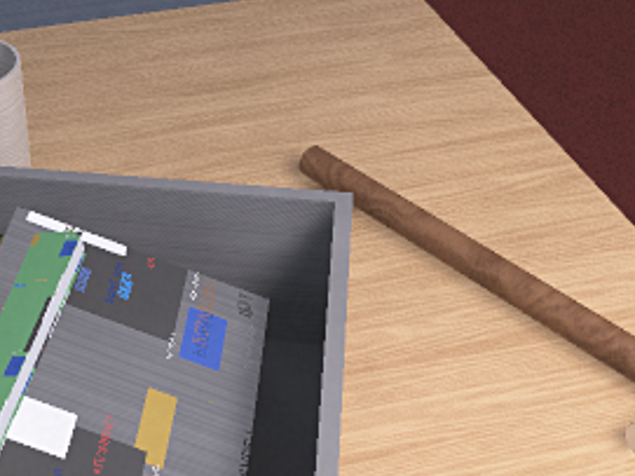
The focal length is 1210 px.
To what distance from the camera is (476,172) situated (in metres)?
0.97

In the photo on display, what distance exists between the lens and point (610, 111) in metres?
2.34

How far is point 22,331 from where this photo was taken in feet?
2.07

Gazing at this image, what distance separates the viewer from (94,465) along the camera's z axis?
601 mm

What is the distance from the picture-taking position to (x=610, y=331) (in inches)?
31.37

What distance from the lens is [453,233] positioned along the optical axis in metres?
0.87

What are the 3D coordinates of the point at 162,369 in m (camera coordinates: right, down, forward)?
(-0.085, 0.072, 0.667)

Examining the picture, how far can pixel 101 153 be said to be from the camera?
0.97 metres

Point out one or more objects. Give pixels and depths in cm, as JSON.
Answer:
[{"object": "box", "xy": [99, 432], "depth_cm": 61.7}, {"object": "hammer", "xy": [563, 317], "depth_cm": 81.1}]

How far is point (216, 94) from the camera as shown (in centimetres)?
104.4
